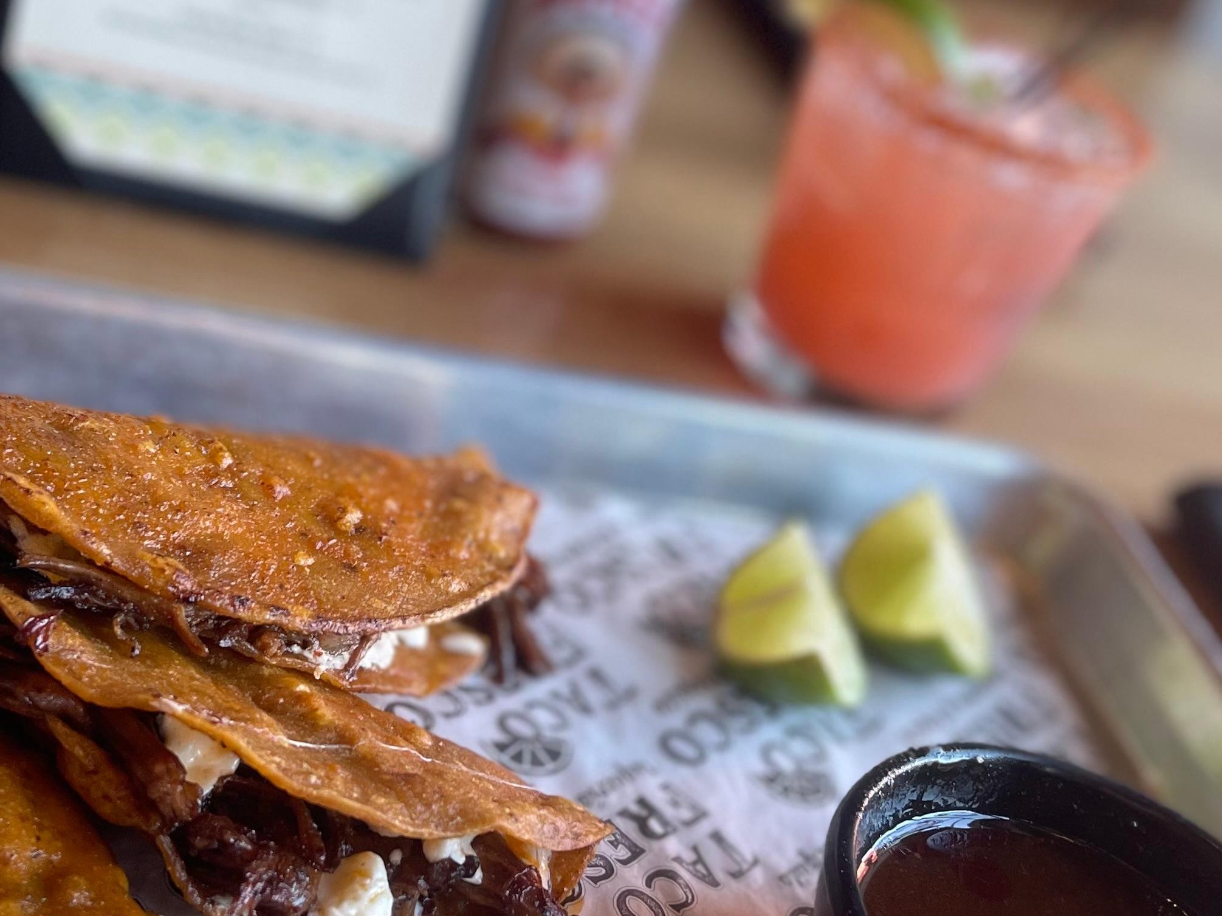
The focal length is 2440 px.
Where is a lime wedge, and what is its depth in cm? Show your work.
Position in the image: (918, 590)
Opposite edges: (884, 514), (953, 673)
Size in pixels = √((953 - 884)² + (673 - 514)²) = 173 px
Physical size ≈ 4.0 cm
Distance from the camera = focal length × physical size / size in pixels = 2440 × 4.0 / 173 = 56.4 cm
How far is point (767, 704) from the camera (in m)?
0.534
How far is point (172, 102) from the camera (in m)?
0.614
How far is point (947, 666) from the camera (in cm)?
55.5
